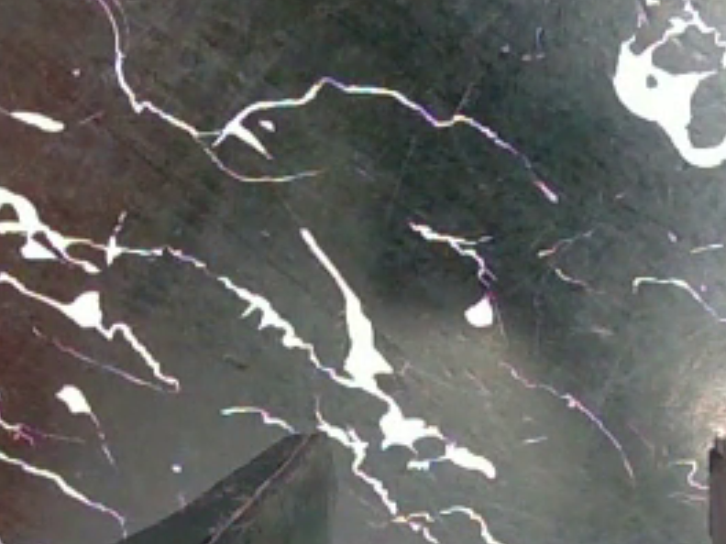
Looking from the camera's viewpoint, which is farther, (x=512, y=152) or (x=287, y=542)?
(x=512, y=152)

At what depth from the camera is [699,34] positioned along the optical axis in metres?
0.19

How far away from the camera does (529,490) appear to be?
0.738 ft

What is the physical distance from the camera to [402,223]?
21.5 cm

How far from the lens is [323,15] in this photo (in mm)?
208

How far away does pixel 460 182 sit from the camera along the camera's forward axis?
210 mm

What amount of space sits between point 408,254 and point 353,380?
0.099 ft

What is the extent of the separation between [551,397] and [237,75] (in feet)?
0.29

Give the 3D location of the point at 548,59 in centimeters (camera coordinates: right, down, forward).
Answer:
(3.5, -4.0, 20.1)

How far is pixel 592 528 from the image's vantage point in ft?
0.74

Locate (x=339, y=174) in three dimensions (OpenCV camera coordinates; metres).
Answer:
(-0.004, -0.019, 0.215)

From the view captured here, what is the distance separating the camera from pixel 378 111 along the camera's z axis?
0.21 meters

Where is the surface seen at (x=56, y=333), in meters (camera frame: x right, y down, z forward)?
(-0.064, 0.013, 0.238)

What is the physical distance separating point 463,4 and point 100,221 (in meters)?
0.09

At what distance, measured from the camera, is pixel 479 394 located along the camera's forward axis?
221 millimetres

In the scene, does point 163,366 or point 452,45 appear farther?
point 163,366

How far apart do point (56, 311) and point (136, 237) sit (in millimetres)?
25

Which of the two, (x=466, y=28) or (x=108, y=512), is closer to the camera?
(x=466, y=28)

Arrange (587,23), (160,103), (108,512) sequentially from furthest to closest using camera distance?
(108,512) → (160,103) → (587,23)

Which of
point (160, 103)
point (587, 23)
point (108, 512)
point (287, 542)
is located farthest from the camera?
point (108, 512)

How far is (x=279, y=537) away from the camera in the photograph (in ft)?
0.40

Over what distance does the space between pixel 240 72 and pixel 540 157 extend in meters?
0.06

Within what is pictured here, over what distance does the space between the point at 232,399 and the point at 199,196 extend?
44 millimetres
